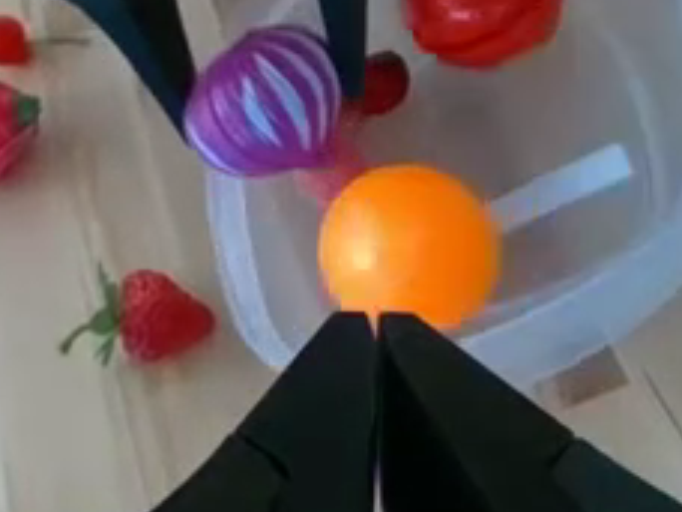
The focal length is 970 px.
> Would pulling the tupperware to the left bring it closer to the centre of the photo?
Yes
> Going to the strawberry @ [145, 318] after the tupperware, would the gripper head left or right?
Left
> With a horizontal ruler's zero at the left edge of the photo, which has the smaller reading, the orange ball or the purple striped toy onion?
The purple striped toy onion
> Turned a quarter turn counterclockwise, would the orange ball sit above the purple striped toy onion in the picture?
Yes
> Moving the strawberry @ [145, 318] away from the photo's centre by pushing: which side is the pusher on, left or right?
Right
